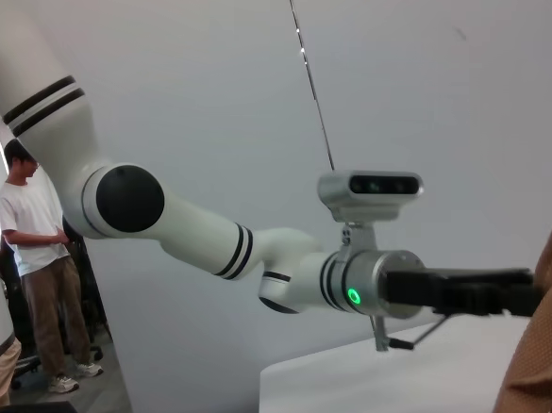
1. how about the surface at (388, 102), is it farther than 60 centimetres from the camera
Yes.
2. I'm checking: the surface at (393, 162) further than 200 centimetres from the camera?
No.
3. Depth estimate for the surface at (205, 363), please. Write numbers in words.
Ninety centimetres.
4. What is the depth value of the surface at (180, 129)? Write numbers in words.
Eighty-seven centimetres.
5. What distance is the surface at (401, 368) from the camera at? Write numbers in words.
Seventy-eight centimetres.
